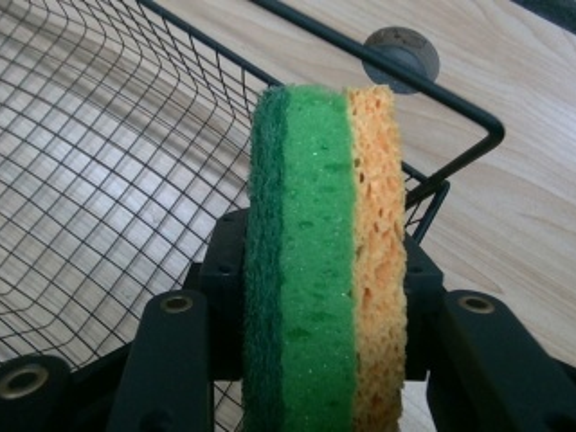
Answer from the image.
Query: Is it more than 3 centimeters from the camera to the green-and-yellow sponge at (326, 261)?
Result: yes
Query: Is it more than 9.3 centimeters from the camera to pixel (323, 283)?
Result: no
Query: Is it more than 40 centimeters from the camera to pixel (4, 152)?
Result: no
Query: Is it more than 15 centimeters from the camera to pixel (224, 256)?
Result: no
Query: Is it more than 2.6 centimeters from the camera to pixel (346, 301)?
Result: yes
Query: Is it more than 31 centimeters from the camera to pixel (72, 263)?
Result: no
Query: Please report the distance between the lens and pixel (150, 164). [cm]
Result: 21.3 centimeters
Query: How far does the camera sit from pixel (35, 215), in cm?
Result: 20.0 centimeters
